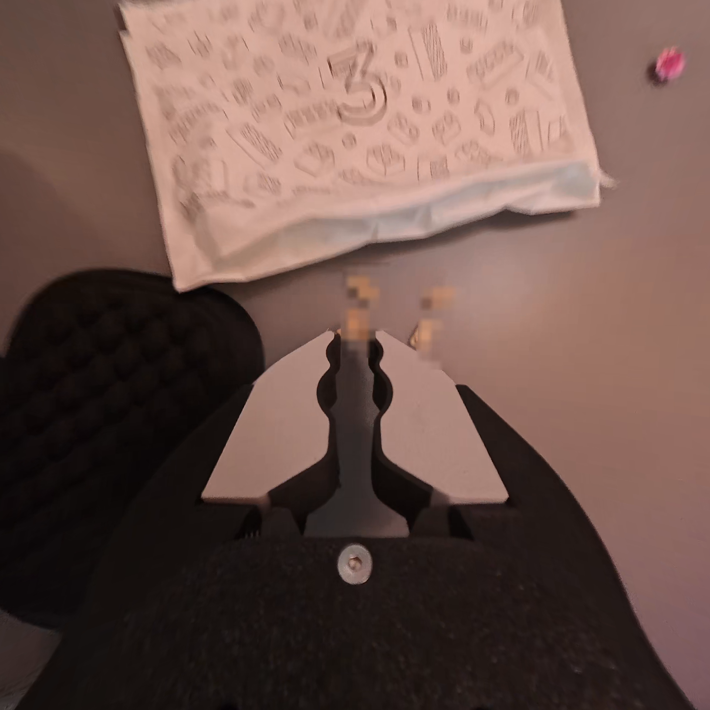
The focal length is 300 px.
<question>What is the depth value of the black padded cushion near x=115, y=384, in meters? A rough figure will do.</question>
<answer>0.15</answer>
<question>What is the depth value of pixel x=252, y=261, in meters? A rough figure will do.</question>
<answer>0.14</answer>
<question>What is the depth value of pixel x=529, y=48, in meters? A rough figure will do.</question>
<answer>0.16</answer>
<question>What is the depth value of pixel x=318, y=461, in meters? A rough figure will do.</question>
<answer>0.07</answer>
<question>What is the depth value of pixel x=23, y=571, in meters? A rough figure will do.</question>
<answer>0.14</answer>
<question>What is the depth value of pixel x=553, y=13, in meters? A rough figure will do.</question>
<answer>0.16</answer>
